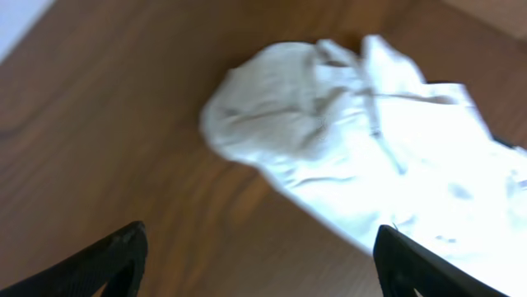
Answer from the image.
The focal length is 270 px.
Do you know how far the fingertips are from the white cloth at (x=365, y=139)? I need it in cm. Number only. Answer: 14.6
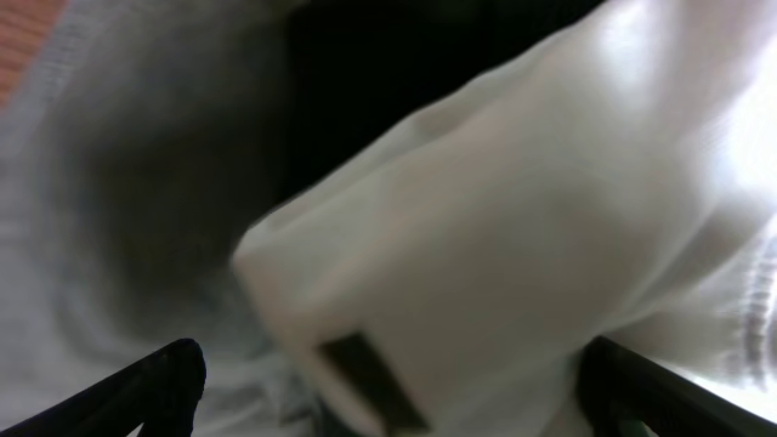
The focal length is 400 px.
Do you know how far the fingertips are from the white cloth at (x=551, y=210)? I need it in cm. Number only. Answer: 5.1
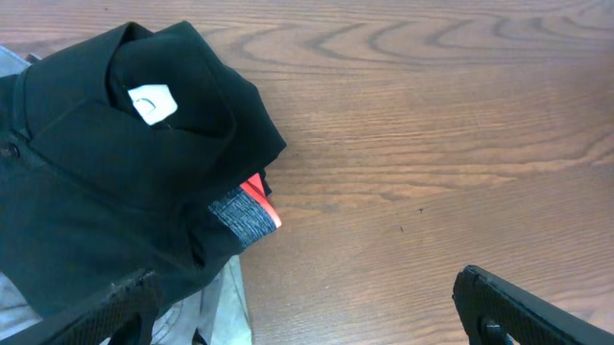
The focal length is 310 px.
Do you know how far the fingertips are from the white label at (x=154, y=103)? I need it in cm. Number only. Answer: 21.0
